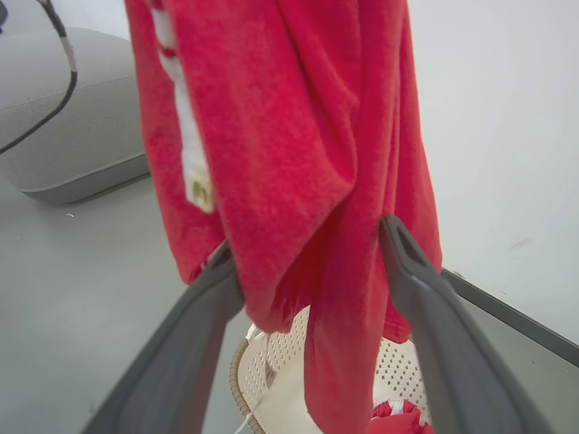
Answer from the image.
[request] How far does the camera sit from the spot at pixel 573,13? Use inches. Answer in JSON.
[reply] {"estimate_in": 13.1}
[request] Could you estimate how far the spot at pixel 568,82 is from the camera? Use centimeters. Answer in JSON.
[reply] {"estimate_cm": 36.6}
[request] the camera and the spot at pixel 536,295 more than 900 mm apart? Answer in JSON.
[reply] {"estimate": false}
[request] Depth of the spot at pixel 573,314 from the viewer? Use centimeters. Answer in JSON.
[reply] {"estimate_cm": 48.2}
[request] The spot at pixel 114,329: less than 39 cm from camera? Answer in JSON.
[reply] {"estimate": false}
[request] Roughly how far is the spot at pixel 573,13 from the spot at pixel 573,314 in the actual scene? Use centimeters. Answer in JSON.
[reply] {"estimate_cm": 46.2}
